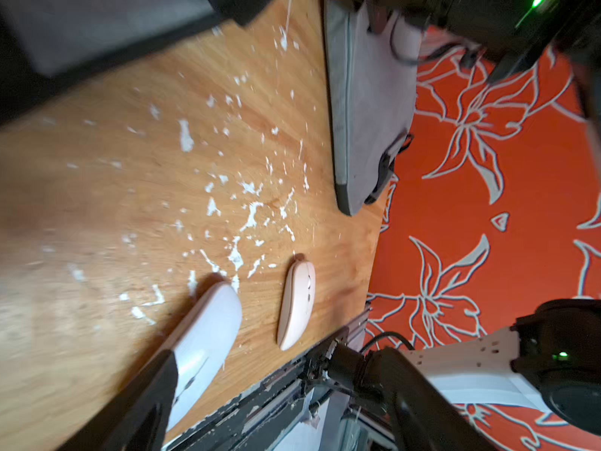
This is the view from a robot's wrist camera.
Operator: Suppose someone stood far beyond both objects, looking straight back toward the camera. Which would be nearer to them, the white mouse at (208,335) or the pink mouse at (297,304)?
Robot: The pink mouse.
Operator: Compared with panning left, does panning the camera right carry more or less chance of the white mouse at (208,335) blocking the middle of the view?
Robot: Less.
